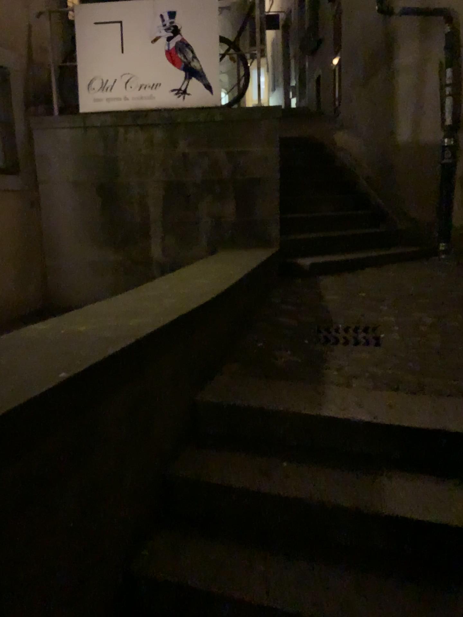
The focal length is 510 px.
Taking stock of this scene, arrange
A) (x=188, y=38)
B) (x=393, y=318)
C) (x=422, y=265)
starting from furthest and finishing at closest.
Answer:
(x=422, y=265) → (x=188, y=38) → (x=393, y=318)

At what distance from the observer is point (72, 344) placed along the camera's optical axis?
157 centimetres

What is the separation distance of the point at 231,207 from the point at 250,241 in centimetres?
34

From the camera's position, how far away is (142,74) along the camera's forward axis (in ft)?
14.6

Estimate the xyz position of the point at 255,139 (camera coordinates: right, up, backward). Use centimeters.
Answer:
(22, 140, -445)

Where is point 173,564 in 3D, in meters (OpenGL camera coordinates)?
(-0.18, -0.83, -1.62)

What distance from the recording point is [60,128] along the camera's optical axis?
4.53 metres

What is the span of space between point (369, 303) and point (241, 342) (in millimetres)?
1224

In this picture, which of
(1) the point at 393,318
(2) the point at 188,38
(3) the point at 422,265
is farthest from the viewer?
(3) the point at 422,265

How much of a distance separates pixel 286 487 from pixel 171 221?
129 inches

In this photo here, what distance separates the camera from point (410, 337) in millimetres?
2814

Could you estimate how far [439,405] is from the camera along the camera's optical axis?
76.0 inches

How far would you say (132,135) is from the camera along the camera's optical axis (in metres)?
4.51

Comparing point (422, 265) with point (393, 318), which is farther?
point (422, 265)

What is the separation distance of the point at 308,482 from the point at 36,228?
12.2ft

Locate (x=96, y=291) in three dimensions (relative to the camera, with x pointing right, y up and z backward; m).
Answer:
(-1.26, 0.09, -4.82)

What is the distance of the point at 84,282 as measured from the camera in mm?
4797

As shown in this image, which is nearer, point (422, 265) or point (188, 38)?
point (188, 38)

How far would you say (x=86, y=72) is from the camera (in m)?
4.49

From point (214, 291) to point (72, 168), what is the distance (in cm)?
277

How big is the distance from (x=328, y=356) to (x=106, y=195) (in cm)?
290

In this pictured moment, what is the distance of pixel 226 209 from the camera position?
4.56 metres
